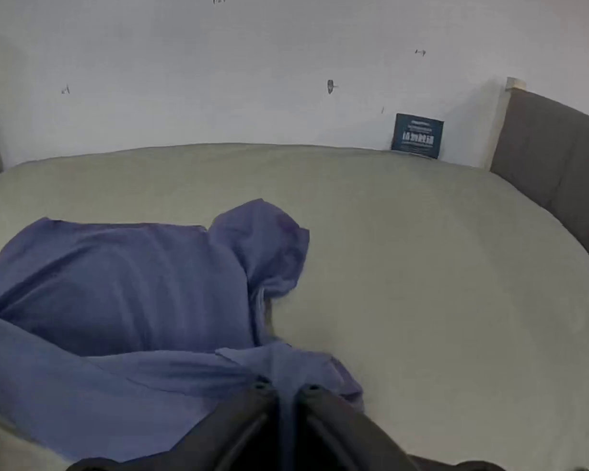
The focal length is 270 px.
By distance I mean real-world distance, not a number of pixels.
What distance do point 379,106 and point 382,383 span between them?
804 mm

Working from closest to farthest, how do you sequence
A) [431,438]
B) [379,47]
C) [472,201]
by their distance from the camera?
[431,438], [472,201], [379,47]

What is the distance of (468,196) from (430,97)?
406 mm

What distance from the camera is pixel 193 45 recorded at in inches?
26.33

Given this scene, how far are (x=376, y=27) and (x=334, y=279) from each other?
76.5 cm

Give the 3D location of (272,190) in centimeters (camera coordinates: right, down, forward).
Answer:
(-4.3, -8.9, 53.0)

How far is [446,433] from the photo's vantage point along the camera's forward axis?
17.7 centimetres

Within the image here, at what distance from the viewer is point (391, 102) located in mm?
770

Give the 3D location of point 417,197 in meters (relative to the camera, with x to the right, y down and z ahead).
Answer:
(0.259, -0.083, 0.537)

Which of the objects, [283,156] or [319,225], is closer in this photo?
[319,225]

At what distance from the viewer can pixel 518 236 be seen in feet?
1.354

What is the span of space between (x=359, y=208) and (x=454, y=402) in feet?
1.158

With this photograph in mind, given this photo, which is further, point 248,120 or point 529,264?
point 248,120

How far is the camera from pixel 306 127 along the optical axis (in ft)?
2.723

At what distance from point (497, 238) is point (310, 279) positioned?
36.7cm

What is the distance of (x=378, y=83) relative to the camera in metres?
0.739

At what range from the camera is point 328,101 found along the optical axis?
2.563ft

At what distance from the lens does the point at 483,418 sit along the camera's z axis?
181 millimetres

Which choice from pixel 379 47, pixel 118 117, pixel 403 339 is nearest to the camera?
pixel 403 339

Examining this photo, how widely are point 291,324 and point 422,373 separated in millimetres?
147

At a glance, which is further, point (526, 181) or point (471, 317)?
point (526, 181)

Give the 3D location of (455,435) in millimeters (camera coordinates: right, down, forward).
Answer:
(148, 179, 173)

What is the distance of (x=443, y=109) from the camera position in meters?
0.765
